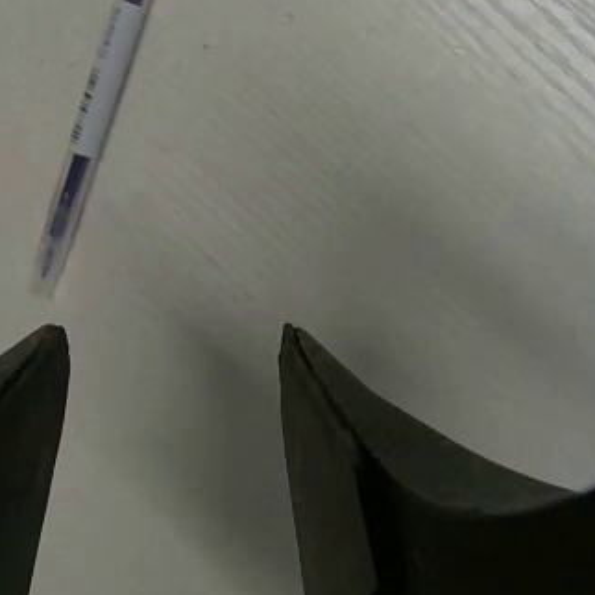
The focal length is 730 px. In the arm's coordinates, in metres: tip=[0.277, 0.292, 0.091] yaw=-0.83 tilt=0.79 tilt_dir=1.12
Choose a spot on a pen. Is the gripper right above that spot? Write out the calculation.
Pen: at (119, 47)
Going straight down, the gripper lands at: (272, 279)
Error right in the image ≈ -0.048 m
Error up in the image ≈ 0.069 m
Image right, in the arm's axes = (cos(yaw), sin(yaw)) = (cos(-0.83), sin(-0.83)) = (0.675, -0.738)
Image up, in the arm's axes = (-sin(yaw), cos(yaw)) = (0.738, 0.675)
Move = error right · image right + error up · image up = -0.048 · (0.675, -0.738) + 0.069 · (0.738, 0.675) = (0.019, 0.082) m
Goal = tip + move = (0.277, 0.292) + (0.019, 0.082) = (0.296, 0.374) m
Length of the move = √(0.019² + 0.082²) = 0.084 m
Lined up (within 0.02 m)? 0.084 ≥ 0.02, so no
